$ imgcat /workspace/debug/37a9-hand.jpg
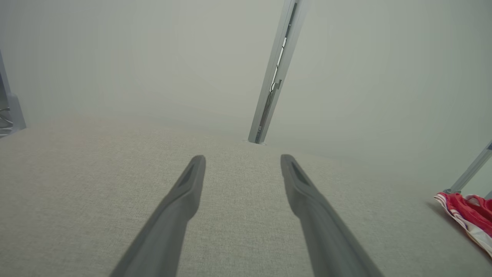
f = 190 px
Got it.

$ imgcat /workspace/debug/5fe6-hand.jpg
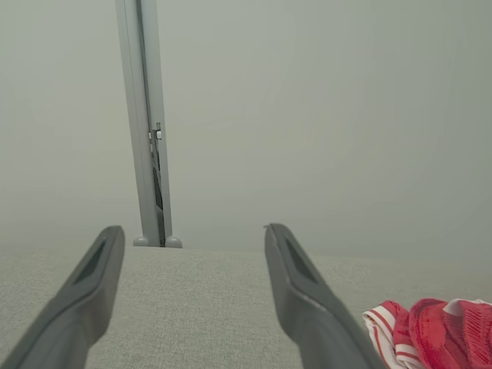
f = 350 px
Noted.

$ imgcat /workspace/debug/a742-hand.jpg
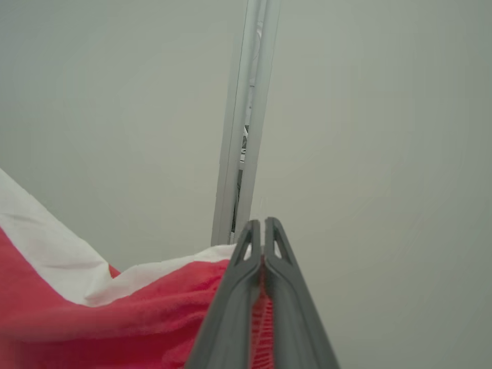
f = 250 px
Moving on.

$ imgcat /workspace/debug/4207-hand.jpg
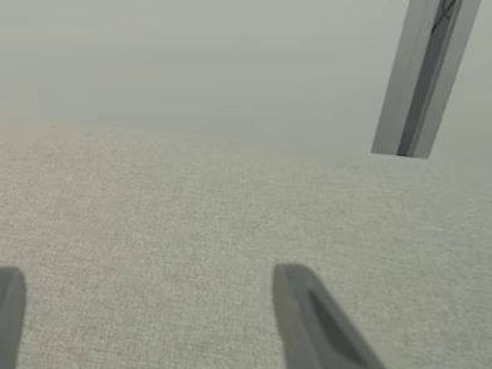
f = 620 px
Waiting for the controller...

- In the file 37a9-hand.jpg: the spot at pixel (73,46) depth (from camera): 599 mm
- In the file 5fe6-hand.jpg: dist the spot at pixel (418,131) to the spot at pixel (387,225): 183 mm
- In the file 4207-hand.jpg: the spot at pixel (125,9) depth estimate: 712 mm
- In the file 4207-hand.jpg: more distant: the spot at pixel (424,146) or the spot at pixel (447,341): the spot at pixel (424,146)
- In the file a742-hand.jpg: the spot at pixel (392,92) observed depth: 380 mm
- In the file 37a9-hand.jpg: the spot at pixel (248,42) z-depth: 609 mm
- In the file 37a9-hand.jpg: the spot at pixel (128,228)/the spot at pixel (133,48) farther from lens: the spot at pixel (133,48)
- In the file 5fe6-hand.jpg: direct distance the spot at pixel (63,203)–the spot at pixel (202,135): 365 mm
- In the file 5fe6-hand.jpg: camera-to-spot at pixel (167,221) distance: 761 mm
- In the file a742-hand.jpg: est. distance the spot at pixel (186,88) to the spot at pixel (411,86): 380 mm
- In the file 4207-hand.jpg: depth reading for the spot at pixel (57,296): 264 mm
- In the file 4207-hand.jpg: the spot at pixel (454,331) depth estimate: 277 mm
